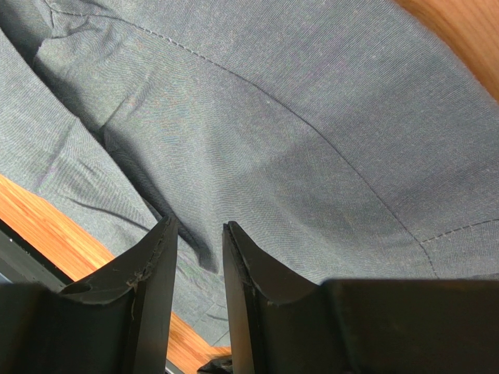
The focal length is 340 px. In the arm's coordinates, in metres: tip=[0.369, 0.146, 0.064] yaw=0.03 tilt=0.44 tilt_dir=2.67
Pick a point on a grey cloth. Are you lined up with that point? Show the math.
Grey cloth: at (290, 117)
Spot straight below the gripper: (226, 177)
Error right in the image ≈ 0.027 m
Error up in the image ≈ 0.040 m
Image right, in the arm's axes = (cos(yaw), sin(yaw)) = (cos(0.03), sin(0.03)) = (1.000, 0.030)
Image up, in the arm's axes = (-sin(yaw), cos(yaw)) = (-0.030, 1.000)
Move = error right × image right + error up × image up = 0.027 × (1.000, 0.030) + 0.040 × (-0.030, 1.000) = (0.026, 0.041) m
Target = tip + move = (0.369, 0.146) + (0.026, 0.041) = (0.395, 0.187) m
Distance to move = √(0.026² + 0.041²) = 0.049 m
Lined up (within 0.02 m)? 0.049 ≥ 0.02, so no
